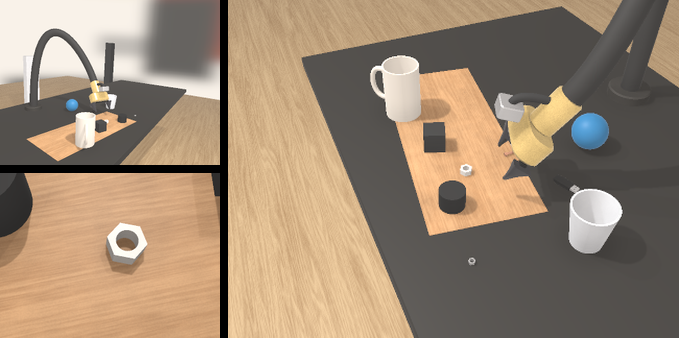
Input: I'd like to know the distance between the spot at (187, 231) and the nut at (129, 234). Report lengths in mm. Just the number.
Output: 36
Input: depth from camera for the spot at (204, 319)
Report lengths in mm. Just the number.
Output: 141
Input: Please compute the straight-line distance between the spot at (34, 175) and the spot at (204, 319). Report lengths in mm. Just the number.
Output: 132
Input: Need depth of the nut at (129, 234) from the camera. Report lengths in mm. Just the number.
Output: 150
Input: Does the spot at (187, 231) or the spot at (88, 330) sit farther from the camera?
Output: spot at (187, 231)
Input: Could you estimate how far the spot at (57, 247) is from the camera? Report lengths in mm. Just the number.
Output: 149
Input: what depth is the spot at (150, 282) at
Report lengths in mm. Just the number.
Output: 146
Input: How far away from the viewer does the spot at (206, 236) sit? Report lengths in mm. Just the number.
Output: 159
